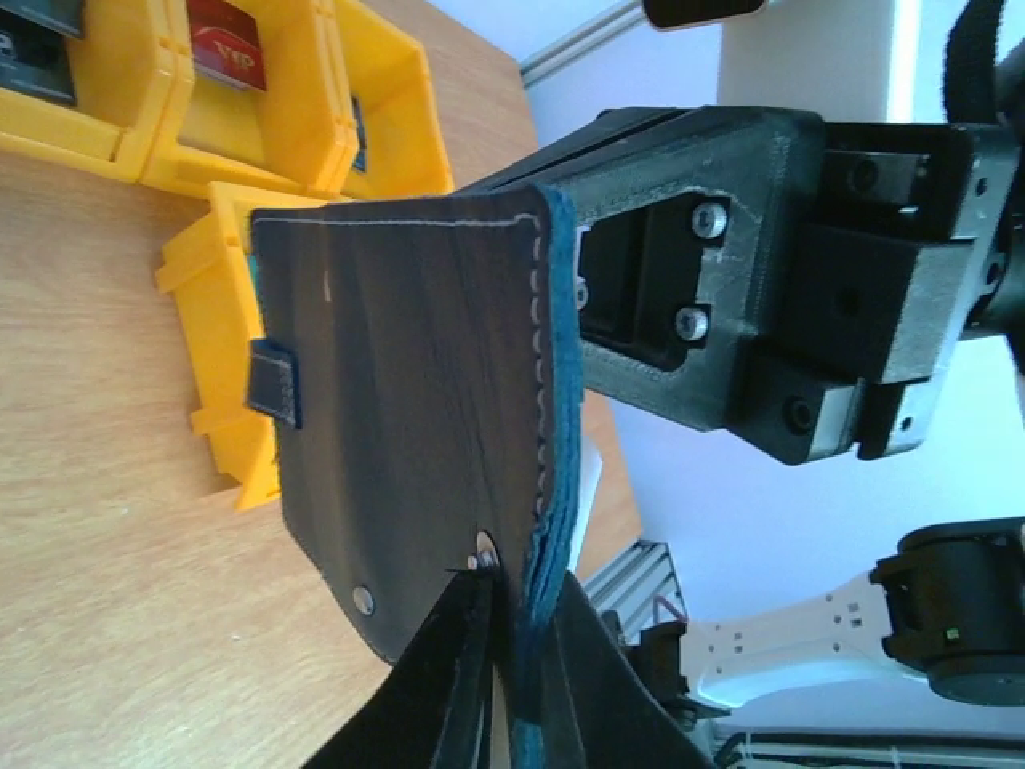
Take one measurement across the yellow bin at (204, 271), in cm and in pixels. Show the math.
Physical size ~ 14.9 cm
Edge pixels: (209, 439), (248, 187)
Size in pixels = sqrt((248 - 209)**2 + (439 - 187)**2) = 255 px
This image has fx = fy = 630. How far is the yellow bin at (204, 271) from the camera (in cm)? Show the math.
Distance = focal length * physical size / size in pixels = 630 * 14.9 / 255 = 36.8 cm
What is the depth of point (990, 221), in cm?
11.2
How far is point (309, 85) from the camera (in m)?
0.44
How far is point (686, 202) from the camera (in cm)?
12.6
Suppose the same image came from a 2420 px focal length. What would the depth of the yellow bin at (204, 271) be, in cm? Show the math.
Distance = focal length * physical size / size in pixels = 2420 * 14.9 / 255 = 141.4 cm
